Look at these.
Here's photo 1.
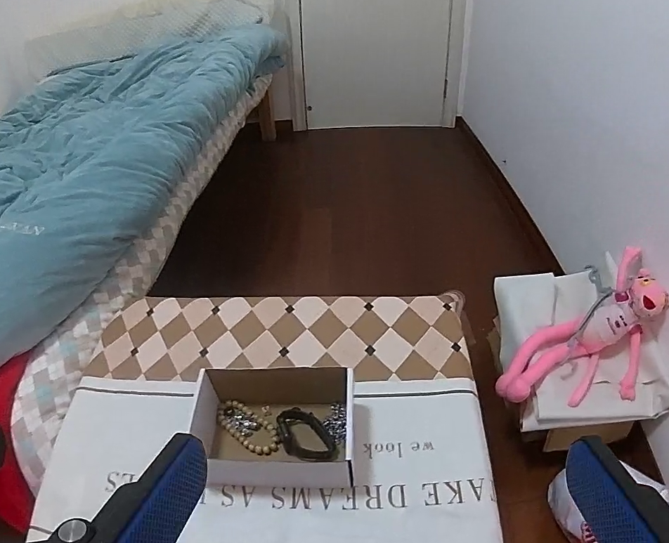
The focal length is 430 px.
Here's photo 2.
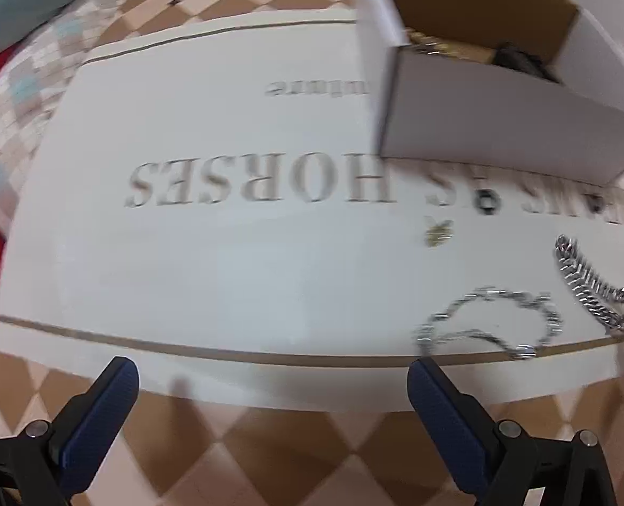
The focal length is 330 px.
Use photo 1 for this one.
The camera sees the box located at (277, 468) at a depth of 407 mm.
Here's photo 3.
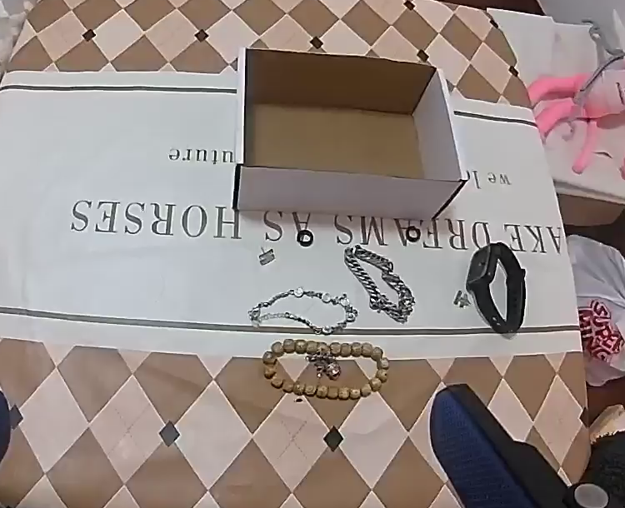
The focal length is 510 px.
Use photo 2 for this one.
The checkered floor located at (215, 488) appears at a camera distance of 117 mm.
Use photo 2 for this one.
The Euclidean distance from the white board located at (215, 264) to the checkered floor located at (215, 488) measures 108 mm.
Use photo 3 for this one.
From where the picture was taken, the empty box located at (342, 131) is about 468 mm away.
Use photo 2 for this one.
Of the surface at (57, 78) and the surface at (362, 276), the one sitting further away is the surface at (57, 78).
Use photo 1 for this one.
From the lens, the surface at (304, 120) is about 2407 mm away.
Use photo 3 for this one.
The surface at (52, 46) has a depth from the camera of 453 mm.
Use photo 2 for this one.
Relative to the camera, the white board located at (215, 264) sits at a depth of 149 mm.
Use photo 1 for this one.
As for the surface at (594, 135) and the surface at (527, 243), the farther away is the surface at (527, 243).
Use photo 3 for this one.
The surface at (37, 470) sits 313 mm from the camera.
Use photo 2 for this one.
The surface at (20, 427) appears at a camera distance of 120 mm.
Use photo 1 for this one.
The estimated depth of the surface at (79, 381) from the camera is 584 mm.
